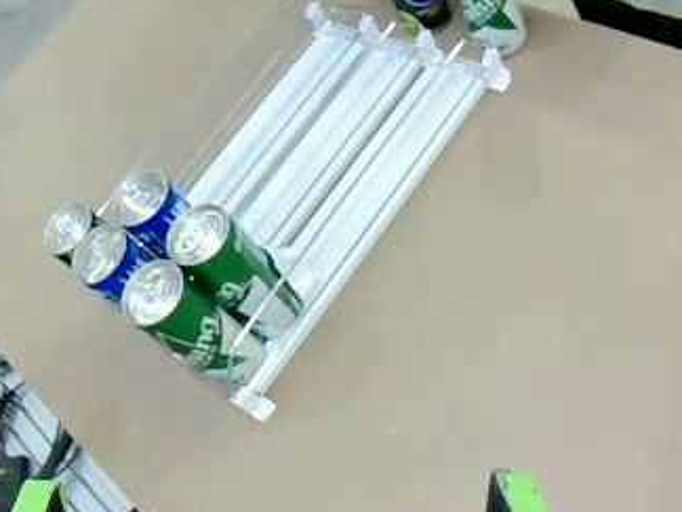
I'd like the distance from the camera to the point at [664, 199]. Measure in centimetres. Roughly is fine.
The image puts the point at [664, 199] at a depth of 57 cm.
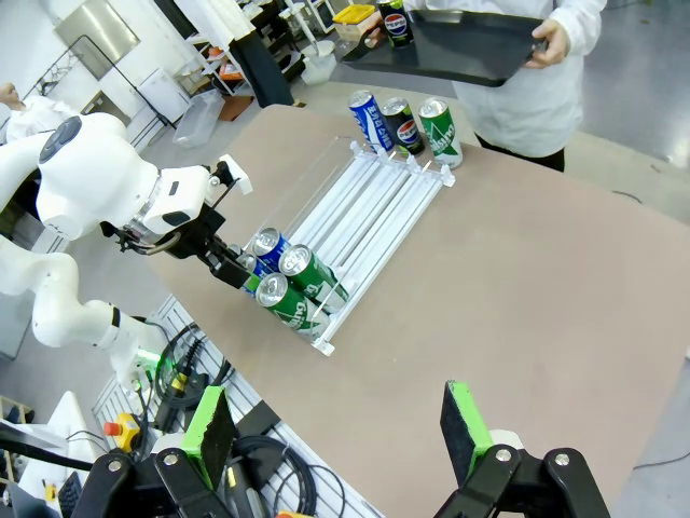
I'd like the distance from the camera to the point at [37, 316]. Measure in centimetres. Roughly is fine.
The image puts the point at [37, 316] at a depth of 65 cm.
